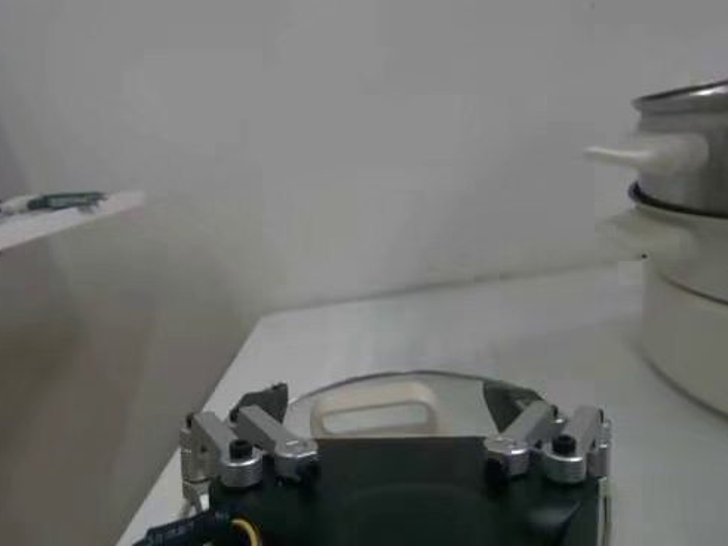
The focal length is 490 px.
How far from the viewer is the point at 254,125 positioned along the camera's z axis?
0.649 m

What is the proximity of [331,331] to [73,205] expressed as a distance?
309mm

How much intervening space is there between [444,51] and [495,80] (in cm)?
7.5

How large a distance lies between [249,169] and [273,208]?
0.061m

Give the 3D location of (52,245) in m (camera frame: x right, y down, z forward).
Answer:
(-0.462, -0.041, 0.716)

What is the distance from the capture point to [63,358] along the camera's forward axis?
2.528ft

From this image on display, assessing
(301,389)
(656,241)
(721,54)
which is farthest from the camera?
(721,54)

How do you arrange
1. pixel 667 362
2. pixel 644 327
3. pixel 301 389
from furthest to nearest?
pixel 301 389 > pixel 644 327 > pixel 667 362

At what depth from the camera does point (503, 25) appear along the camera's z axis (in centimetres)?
59.6

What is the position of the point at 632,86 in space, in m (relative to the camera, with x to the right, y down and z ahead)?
(0.335, -0.232, 0.606)

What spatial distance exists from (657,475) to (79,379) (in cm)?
80.4

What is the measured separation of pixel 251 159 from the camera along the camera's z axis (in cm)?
66.2

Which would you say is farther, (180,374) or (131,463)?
(131,463)

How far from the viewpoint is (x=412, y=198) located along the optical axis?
0.664m

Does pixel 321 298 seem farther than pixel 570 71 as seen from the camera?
Yes

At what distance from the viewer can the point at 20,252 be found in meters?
0.723

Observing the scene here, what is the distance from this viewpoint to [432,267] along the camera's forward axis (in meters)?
0.689

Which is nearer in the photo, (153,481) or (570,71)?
(570,71)

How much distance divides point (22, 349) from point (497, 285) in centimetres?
74.3

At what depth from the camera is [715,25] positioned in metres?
0.579

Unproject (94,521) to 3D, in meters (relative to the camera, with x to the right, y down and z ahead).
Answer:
(-0.487, 0.447, 0.864)

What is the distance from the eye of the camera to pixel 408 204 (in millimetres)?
666

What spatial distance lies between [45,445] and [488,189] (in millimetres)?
839
